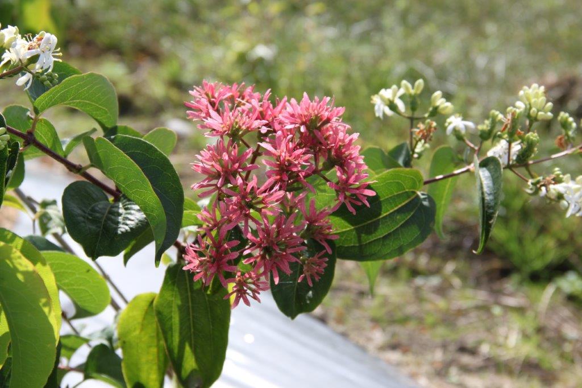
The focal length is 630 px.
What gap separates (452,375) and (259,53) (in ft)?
6.52

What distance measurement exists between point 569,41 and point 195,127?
9.18 feet

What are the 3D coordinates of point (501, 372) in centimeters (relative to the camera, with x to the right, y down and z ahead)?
(66, 56, 197)

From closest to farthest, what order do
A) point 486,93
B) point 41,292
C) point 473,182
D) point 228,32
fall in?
point 41,292
point 473,182
point 486,93
point 228,32

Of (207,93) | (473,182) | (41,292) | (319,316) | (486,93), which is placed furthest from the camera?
(486,93)

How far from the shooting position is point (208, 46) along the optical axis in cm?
393

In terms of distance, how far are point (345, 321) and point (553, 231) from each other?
3.24 ft

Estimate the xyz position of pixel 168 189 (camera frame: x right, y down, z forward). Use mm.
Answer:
(-105, -4, 538)

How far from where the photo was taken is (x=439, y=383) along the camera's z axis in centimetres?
190

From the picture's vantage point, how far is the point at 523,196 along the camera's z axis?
2609 mm

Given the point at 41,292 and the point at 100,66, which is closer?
the point at 41,292

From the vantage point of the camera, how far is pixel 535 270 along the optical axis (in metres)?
2.37

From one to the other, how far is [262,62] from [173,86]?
1.96 ft

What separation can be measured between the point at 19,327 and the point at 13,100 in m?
2.98

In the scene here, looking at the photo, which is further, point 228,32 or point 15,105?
point 228,32

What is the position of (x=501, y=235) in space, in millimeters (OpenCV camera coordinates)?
(822, 161, 2447)

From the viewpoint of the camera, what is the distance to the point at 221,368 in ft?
2.07

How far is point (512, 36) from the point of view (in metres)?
4.32

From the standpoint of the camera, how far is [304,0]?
4.74m

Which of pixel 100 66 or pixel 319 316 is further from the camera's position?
pixel 100 66

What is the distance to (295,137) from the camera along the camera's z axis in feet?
1.87

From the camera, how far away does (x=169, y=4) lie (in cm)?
448

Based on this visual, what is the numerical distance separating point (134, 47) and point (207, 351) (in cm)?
367
